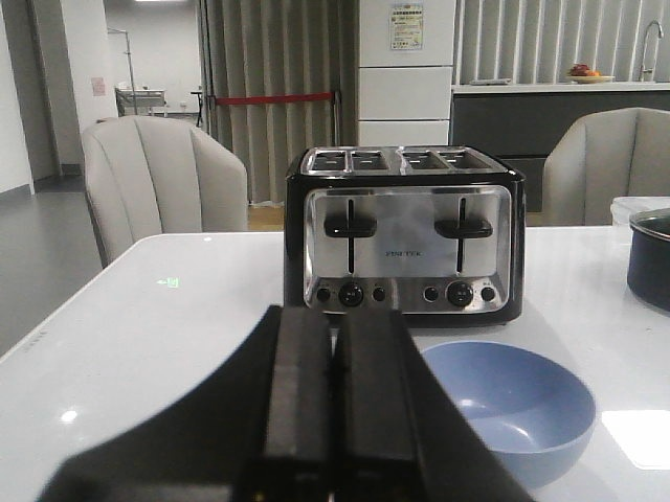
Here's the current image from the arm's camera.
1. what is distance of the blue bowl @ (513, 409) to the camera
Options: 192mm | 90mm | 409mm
409mm
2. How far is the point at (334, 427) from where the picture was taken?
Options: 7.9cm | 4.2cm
7.9cm
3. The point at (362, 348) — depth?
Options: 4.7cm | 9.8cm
9.8cm
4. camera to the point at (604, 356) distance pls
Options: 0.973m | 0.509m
0.509m
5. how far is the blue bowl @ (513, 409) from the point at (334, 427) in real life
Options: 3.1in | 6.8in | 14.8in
14.8in
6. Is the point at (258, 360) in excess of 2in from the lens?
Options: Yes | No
Yes
